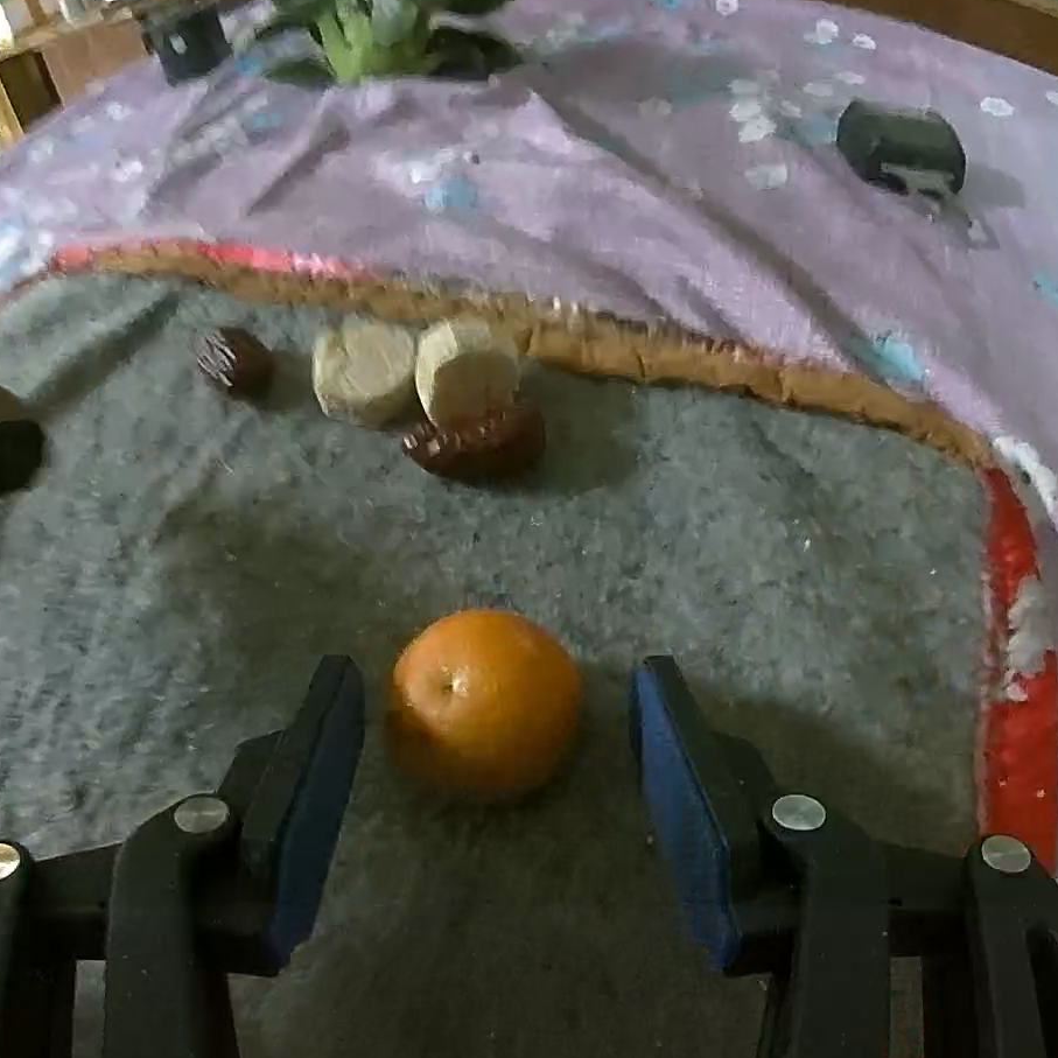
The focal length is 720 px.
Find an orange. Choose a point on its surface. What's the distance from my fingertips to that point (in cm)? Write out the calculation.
Where the fingertips would meet: pixel (490, 692), depth ≈ 12.9 cm
Orange: pixel (487, 688), depth ≈ 10.9 cm
Forward = object depth - fingertip depth = 10.9 - 12.9 = -2.0 cm
Right of the fingertips ≈ -0.1 cm
Down from the fingertips ≈ -0.6 cm
Total distance = √(forward² + right² + down²) = √((-2.0)² + (-0.1)² + (-0.6)²) = 2.1 cm
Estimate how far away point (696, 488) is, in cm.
15.4
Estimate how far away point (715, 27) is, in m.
0.391
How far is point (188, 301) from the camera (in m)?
0.229
